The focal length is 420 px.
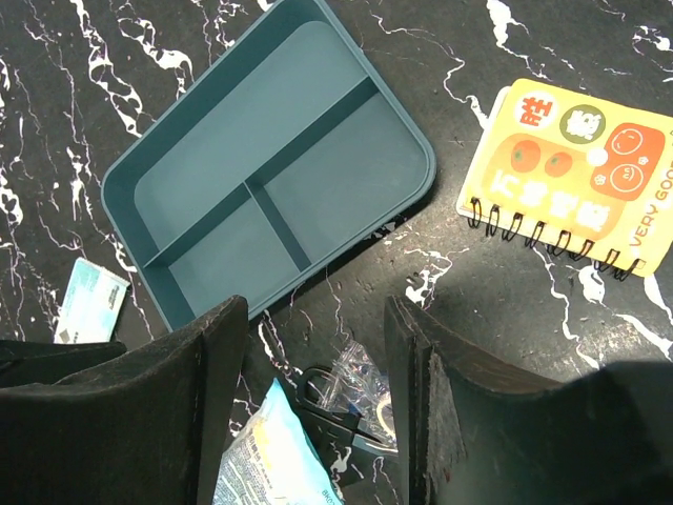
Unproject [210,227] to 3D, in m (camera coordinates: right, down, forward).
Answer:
(-0.094, -0.021, 0.306)

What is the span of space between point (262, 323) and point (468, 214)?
0.160 m

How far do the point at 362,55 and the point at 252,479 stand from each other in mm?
274

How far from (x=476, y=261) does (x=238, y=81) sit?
0.208 m

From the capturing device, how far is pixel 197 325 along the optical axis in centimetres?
10.9

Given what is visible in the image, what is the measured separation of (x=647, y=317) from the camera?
0.220 meters

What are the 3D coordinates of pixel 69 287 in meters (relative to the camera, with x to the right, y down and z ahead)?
(-0.232, 0.027, 0.355)

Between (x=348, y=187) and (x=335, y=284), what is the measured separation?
65mm

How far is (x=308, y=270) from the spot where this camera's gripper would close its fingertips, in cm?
10.9

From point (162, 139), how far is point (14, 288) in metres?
0.223

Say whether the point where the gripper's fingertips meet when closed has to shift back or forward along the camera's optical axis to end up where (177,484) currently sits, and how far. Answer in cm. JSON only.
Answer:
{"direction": "back", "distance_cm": 7.1}

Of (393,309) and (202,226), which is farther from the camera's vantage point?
(202,226)

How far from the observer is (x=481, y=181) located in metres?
0.236

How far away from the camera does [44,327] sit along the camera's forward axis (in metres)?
0.373

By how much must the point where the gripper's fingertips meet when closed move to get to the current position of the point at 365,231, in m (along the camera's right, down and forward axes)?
(0.025, -0.032, 0.103)

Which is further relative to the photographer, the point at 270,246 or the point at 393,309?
the point at 270,246

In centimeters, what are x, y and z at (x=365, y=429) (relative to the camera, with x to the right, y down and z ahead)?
(1.8, 11.3, 27.0)

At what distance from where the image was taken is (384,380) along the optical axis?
0.252m

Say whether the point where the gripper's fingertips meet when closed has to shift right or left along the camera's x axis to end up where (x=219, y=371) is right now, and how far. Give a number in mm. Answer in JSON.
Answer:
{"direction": "left", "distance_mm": 22}

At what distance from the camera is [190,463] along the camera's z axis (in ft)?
0.279

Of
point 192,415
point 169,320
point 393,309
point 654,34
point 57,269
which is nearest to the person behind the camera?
point 192,415

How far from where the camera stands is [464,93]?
0.249 meters

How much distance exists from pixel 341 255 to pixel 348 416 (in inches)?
4.16

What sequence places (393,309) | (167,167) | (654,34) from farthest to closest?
(167,167), (654,34), (393,309)

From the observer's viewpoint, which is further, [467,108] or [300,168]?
[300,168]

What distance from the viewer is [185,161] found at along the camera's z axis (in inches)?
12.41

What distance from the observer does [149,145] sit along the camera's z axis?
309 mm
